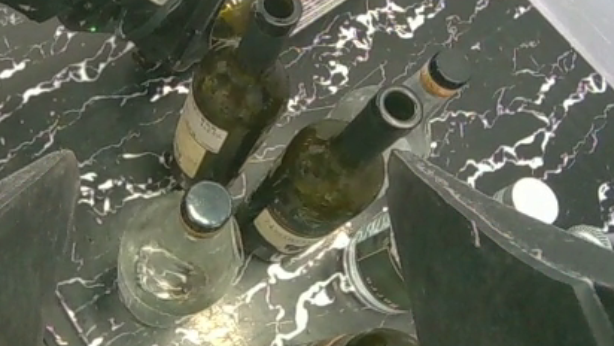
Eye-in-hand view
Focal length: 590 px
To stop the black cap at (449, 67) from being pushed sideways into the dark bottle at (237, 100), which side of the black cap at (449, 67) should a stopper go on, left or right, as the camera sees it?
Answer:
Left.
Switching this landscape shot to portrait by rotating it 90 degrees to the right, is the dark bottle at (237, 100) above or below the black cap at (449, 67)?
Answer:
Above.
